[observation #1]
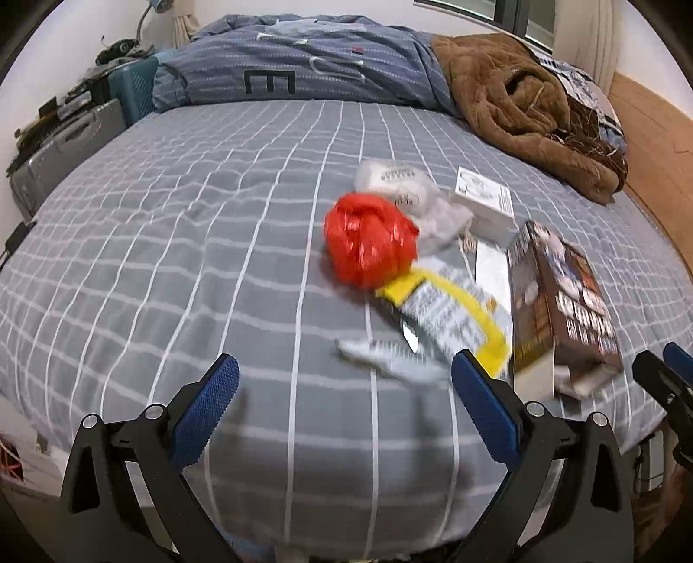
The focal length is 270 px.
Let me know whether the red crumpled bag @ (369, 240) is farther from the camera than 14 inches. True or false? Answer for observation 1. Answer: False.
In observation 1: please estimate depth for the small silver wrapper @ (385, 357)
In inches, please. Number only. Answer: 5.9
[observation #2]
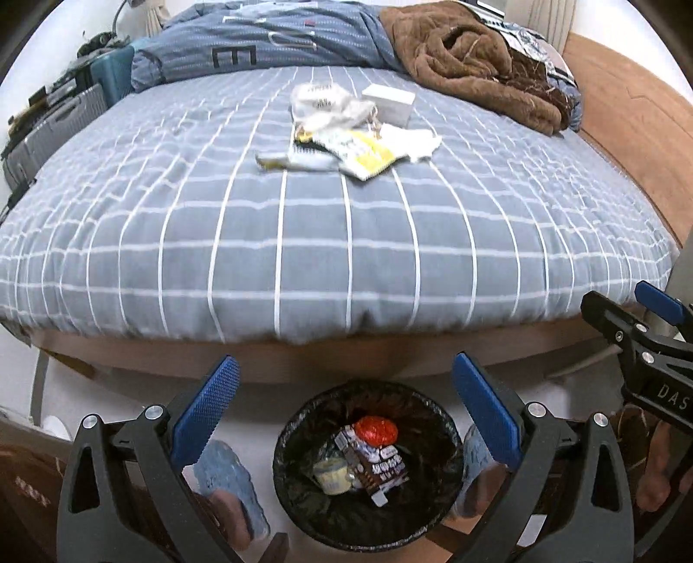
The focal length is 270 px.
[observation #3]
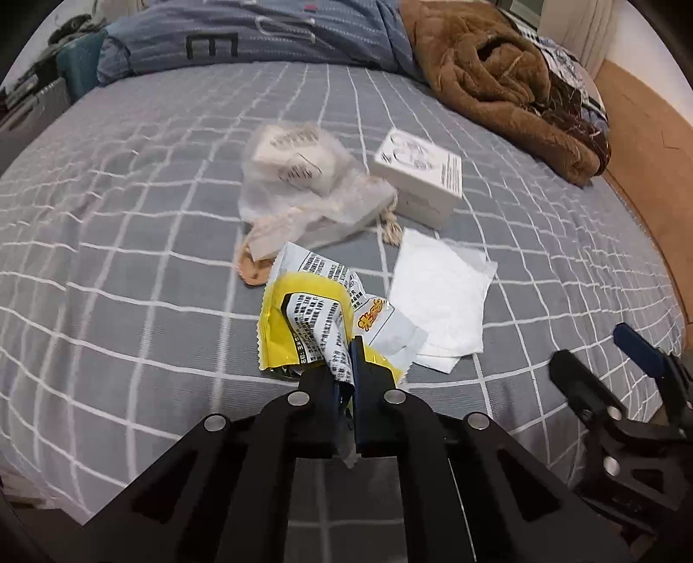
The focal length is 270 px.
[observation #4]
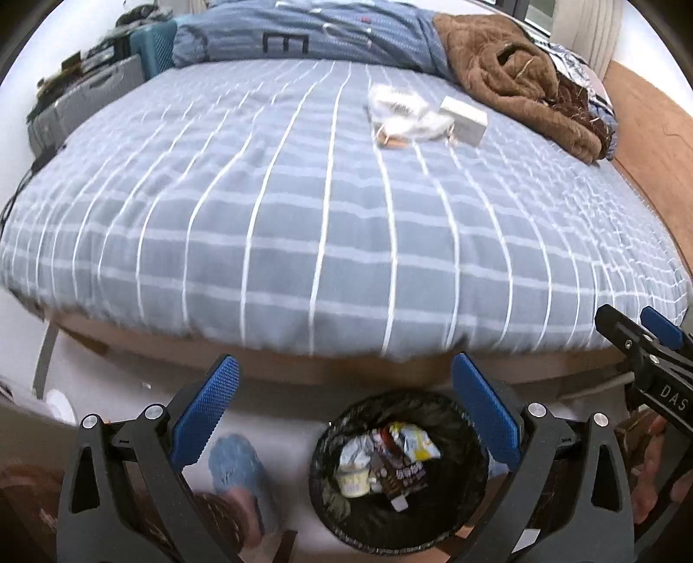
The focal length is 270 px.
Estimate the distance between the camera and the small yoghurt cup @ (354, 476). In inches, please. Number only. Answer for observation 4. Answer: 17.5
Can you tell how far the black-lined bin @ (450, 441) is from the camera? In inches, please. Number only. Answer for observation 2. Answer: 13.2
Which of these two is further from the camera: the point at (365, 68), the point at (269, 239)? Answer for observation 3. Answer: point at (365, 68)
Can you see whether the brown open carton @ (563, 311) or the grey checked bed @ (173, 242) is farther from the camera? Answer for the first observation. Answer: grey checked bed
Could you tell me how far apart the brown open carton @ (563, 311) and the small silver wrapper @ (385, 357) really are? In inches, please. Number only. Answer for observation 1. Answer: 5.0
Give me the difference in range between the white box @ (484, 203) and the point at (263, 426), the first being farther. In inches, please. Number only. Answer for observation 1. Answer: 4.1
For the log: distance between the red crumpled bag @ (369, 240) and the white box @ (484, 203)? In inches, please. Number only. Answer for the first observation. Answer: 5.8
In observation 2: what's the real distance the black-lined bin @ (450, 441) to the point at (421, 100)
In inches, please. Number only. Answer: 25.5
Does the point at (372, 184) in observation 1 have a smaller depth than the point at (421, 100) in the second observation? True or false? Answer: True.
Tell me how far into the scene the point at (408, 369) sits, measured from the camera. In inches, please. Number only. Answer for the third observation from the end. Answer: 14.0
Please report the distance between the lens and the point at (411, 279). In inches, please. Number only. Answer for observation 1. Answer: 7.3
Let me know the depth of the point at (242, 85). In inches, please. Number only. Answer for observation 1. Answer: 22.9
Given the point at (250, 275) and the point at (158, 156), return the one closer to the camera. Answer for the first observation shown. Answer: point at (250, 275)
